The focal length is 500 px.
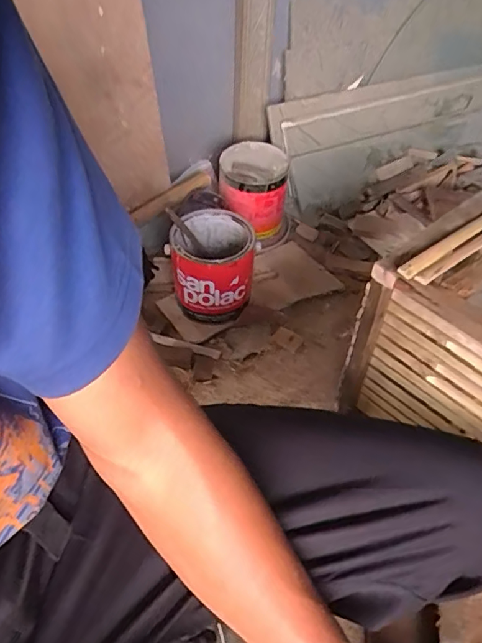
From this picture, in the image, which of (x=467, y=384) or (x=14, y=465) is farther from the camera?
(x=467, y=384)

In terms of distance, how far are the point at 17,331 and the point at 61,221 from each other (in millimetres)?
53

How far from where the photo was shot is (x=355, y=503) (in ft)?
1.211

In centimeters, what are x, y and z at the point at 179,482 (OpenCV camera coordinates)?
(-3.6, 9.4, 29.1)

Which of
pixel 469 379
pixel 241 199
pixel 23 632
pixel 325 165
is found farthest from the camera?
pixel 325 165

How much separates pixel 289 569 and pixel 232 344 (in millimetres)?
622

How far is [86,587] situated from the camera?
36.4 centimetres

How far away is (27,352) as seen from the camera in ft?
0.759

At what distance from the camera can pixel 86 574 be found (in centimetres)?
36.7

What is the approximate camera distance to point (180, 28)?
1037 millimetres

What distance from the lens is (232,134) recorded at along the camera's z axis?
116.0 cm

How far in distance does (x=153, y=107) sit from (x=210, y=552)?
85.7 centimetres

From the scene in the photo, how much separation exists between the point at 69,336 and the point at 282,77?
1.087 meters

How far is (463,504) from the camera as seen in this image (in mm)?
355

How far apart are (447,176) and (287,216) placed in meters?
0.468

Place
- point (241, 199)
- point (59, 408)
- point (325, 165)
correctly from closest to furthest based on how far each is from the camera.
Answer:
point (59, 408), point (241, 199), point (325, 165)

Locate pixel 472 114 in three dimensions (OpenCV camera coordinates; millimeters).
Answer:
(643, -575, 1381)

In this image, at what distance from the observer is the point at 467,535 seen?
0.355 meters

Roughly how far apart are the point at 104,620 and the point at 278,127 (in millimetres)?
1025

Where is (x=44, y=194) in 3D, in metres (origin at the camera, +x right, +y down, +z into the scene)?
(-0.083, -0.053, 0.210)

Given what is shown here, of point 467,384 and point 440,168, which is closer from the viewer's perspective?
point 467,384

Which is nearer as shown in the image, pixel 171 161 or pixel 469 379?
pixel 469 379

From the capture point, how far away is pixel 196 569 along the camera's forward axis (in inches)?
12.19
